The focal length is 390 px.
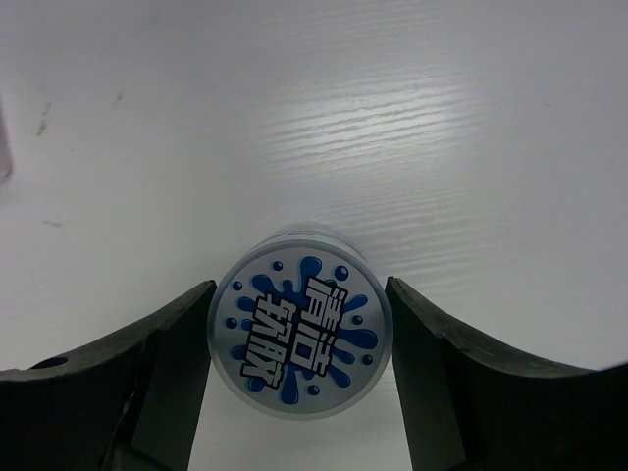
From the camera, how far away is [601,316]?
0.673 ft

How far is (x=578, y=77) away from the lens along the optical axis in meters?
0.196

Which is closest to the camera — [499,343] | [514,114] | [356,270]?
[499,343]

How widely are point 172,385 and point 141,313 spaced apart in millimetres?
128

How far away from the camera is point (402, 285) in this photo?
0.138m

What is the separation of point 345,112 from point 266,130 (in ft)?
0.138

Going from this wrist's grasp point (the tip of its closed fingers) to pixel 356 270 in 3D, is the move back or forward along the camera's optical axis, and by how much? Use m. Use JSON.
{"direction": "back", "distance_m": 0.028}

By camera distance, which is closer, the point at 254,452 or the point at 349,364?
the point at 349,364

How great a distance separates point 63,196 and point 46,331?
0.076 m

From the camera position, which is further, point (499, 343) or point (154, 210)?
point (154, 210)

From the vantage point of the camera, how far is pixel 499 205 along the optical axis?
202 millimetres

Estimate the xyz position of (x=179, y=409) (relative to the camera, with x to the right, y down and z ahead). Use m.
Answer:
(-0.036, 0.046, 0.102)

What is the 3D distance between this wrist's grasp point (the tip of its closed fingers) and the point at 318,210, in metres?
0.065

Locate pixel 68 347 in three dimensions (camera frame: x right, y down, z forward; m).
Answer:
(-0.138, 0.061, 0.214)

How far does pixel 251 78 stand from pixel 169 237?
0.311 ft

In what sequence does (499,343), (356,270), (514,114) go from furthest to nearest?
(514,114)
(356,270)
(499,343)

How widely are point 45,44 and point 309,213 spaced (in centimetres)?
16.4

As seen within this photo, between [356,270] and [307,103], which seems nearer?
[356,270]

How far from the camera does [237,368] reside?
0.409 ft

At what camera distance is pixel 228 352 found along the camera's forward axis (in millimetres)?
124

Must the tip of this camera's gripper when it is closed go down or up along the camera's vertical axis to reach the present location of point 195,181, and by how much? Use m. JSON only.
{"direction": "up", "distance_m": 0.050}

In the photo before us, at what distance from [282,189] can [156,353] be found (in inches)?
5.03

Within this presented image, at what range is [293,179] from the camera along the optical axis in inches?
8.01

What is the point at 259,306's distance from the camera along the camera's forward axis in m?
0.123

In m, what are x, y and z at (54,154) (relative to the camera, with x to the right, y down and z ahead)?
(-0.140, -0.045, 0.206)

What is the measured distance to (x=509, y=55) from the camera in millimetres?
196

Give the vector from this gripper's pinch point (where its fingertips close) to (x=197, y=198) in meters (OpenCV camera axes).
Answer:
(-0.058, -0.040, 0.056)
